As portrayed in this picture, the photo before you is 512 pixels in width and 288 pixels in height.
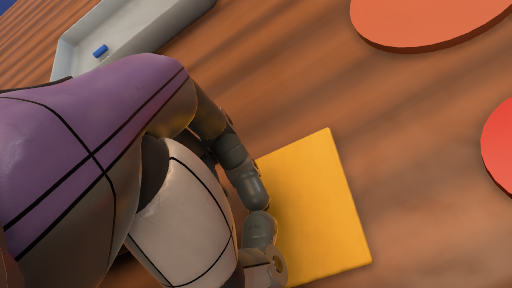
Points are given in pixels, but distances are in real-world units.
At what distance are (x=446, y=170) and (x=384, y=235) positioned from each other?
4.1 cm

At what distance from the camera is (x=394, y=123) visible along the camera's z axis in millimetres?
189

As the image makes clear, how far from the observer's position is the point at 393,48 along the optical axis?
208mm

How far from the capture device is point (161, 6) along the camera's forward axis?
1.365 ft

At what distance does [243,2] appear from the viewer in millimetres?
330

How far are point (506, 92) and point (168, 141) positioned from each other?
158 mm

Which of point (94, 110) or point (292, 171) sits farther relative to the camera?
point (292, 171)

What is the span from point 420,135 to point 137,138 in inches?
5.69

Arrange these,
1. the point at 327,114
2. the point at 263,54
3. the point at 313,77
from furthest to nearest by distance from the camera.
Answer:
the point at 263,54 → the point at 313,77 → the point at 327,114

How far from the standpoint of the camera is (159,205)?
0.09 metres

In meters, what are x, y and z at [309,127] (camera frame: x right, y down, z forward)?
(0.032, -0.010, 0.218)

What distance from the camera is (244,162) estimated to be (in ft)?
0.58

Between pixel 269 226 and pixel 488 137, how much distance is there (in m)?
0.10

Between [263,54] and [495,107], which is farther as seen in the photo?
[263,54]

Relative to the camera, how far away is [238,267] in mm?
115

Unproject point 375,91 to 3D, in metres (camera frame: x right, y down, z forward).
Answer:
(0.068, -0.030, 0.205)

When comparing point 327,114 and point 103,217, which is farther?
point 327,114

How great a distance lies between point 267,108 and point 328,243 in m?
0.11

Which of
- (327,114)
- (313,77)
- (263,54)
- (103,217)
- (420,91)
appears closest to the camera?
(103,217)

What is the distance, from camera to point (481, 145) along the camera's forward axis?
156 mm

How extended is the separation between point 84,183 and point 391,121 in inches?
6.44

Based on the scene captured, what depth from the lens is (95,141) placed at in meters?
0.07

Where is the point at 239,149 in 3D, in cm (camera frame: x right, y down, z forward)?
(-0.8, 0.3, 17.6)
